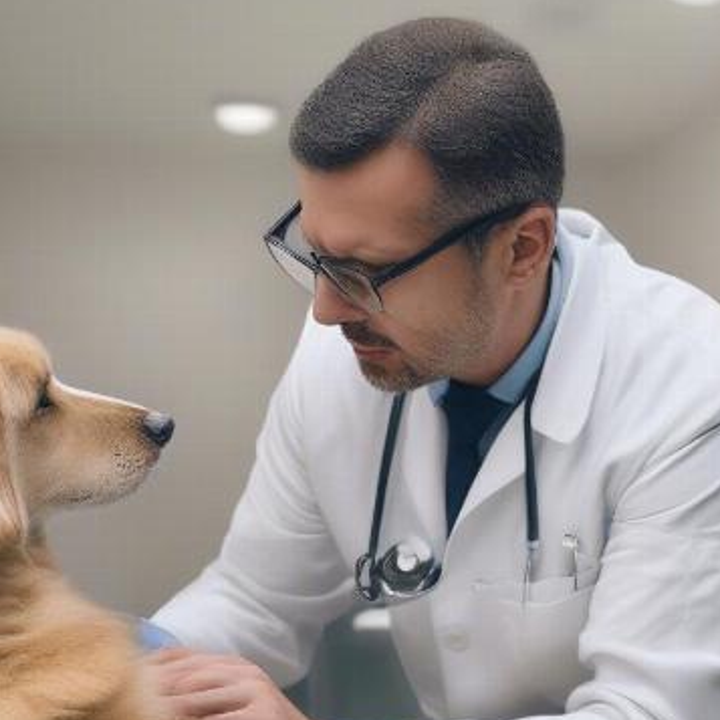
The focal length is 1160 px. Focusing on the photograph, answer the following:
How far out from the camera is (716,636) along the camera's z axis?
0.83 m

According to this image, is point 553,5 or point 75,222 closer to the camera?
point 75,222

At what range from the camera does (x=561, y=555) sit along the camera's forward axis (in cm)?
87

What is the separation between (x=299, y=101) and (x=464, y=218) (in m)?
0.27

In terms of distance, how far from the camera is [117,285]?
97cm

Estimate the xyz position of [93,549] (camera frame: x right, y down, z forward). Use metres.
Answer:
(-0.20, 0.14, 0.86)

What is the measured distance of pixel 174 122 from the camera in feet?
3.44

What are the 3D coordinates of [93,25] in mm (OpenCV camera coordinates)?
(-249, -313, 1093)

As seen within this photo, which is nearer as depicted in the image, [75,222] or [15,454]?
[15,454]

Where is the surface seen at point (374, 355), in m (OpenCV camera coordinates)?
(0.01, 0.00, 0.89)

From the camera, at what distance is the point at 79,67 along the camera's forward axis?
106cm

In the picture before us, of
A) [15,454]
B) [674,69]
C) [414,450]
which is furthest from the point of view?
[674,69]

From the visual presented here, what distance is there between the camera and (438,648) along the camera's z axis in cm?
91

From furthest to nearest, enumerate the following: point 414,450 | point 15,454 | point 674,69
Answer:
point 674,69
point 414,450
point 15,454

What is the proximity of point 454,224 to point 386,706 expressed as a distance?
1.41 feet

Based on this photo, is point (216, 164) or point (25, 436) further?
point (216, 164)

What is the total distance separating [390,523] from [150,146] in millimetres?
397

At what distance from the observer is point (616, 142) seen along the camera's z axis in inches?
41.2

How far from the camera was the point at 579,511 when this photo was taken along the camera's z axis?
34.4 inches

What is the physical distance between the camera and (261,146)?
3.37 feet

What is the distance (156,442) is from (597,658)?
355 mm

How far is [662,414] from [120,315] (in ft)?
1.45

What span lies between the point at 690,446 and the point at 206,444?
1.24 ft
